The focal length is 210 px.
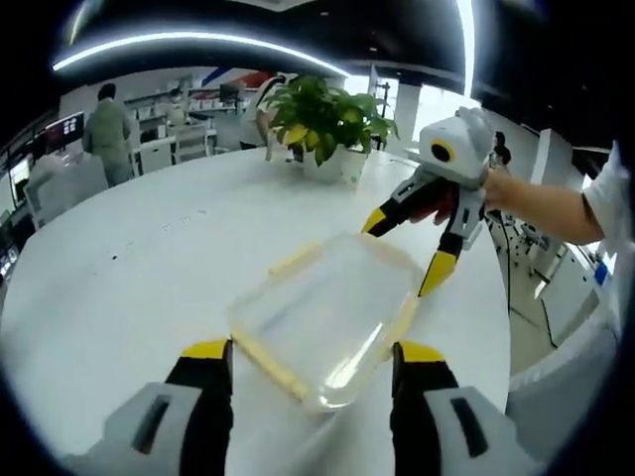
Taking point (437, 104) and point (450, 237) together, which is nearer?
point (450, 237)

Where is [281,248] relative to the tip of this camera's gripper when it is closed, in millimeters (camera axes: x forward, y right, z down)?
(199, -49, -48)

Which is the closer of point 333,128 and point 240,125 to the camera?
point 333,128

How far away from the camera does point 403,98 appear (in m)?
3.782

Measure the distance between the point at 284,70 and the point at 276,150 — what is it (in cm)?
631.0

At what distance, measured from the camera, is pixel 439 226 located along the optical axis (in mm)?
468

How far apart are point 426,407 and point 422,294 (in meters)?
0.144

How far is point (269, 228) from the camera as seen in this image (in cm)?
36.6

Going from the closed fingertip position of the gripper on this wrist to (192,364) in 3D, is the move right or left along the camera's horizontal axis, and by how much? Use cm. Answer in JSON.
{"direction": "left", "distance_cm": 5.1}

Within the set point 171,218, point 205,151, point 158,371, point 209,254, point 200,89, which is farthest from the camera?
point 200,89

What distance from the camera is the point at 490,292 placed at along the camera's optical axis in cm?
27.9

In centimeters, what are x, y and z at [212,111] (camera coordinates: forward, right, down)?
(396.0, -252.1, -336.1)

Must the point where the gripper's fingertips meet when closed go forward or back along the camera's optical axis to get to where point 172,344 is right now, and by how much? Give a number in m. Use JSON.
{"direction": "forward", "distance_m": 0.039}

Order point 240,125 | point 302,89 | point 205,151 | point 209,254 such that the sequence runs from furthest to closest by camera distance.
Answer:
point 205,151
point 240,125
point 302,89
point 209,254

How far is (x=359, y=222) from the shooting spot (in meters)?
0.425

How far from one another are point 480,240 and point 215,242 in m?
0.638

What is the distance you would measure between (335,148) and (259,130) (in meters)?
0.990

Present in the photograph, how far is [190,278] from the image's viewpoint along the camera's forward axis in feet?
0.800

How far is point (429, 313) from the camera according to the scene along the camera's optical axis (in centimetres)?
23.9

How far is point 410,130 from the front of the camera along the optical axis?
408.3 centimetres

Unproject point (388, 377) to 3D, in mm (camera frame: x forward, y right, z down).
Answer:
(168, 73, 128)

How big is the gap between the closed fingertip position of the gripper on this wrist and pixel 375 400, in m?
0.110

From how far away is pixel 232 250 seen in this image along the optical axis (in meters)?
0.303

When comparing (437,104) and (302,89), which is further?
(437,104)

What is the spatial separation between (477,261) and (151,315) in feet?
1.907

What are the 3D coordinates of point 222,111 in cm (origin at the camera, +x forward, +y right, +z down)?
(410.0, -230.2, -340.2)

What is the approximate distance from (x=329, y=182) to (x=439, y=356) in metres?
0.592
